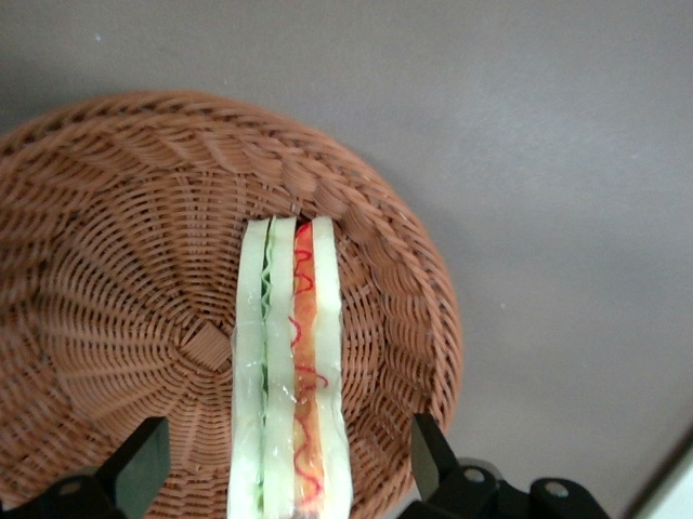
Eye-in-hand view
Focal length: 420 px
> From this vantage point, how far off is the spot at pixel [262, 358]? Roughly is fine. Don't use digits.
nineteen centimetres
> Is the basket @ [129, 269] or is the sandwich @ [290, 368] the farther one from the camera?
the basket
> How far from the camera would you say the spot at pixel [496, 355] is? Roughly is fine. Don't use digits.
twenty-nine centimetres
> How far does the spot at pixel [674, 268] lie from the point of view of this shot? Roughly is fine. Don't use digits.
twenty-eight centimetres
